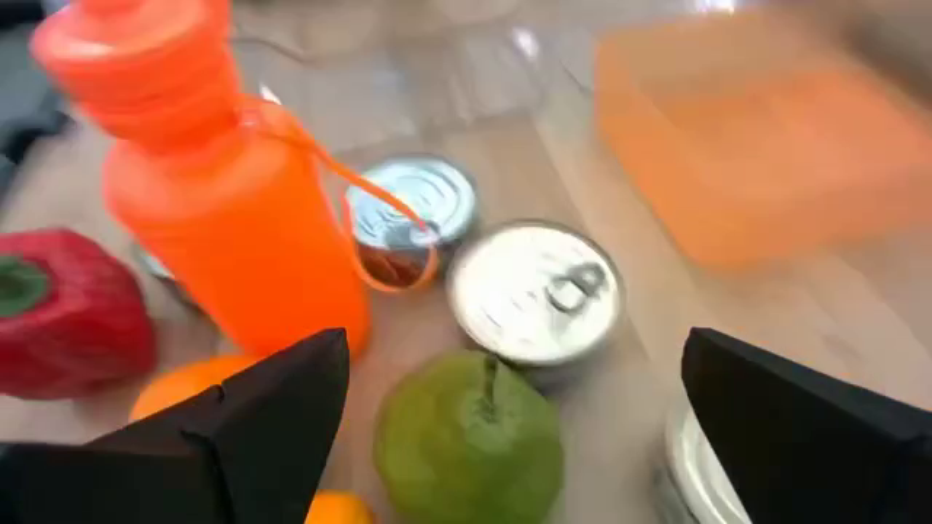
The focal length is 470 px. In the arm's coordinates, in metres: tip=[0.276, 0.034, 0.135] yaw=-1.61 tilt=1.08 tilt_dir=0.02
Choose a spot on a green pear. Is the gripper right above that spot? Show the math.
Green pear: pixel (469, 435)
Where the gripper would land: (522, 457)
Gap right in the image: about -0.017 m
Gap up in the image: about 0.004 m
Image right, in the arm's axes = (cos(yaw), sin(yaw)) = (cos(-1.61), sin(-1.61)) = (-0.039, -0.999)
Image up, in the arm's axes = (-sin(yaw), cos(yaw)) = (0.999, -0.039)
Move = gap right * image right + gap up * image up = -0.017 * (-0.039, -0.999) + 0.004 * (0.999, -0.039) = (0.005, 0.017) m
New position = tip + move = (0.276, 0.034) + (0.005, 0.017) = (0.281, 0.051) m
Length of the move = sqrt(0.005^2 + 0.017^2) = 0.018 m
Lined up (within 0.02 m)? 0.018 < 0.02, so yes
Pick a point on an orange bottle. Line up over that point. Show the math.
Orange bottle: pixel (219, 189)
Where the gripper would land: (522, 457)
Gap right in the image: about -0.092 m
Gap up in the image: about 0.061 m
Image right, in the arm's axes = (cos(yaw), sin(yaw)) = (cos(-1.61), sin(-1.61)) = (-0.039, -0.999)
Image up, in the arm's axes = (-sin(yaw), cos(yaw)) = (0.999, -0.039)
Move = gap right * image right + gap up * image up = -0.092 * (-0.039, -0.999) + 0.061 * (0.999, -0.039) = (0.065, 0.090) m
New position = tip + move = (0.276, 0.034) + (0.065, 0.090) = (0.341, 0.124) m
Length of the move = sqrt(0.065^2 + 0.090^2) = 0.111 m
Lined up already (within 0.02 m)? 0.111 >= 0.02, so no
